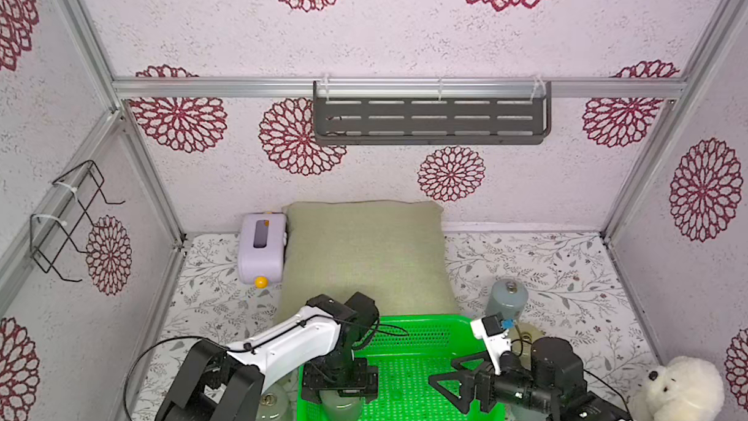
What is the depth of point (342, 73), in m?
0.94
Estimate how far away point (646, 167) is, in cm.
109.7
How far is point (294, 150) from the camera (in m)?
1.09
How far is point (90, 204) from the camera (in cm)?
84.5
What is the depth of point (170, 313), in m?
1.10
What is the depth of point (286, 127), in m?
1.04
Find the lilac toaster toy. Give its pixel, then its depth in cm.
(262, 237), 110.0 cm
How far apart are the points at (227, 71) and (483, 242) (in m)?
0.74
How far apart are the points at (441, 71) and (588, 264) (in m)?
0.62
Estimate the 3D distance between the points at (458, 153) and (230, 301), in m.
0.66
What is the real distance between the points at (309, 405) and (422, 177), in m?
0.63
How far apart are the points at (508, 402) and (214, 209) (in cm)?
89.6
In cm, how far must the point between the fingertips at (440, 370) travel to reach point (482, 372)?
10.5
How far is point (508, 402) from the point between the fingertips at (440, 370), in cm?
12.7
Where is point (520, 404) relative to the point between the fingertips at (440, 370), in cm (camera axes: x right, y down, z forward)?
10.8, 3.3, -9.0
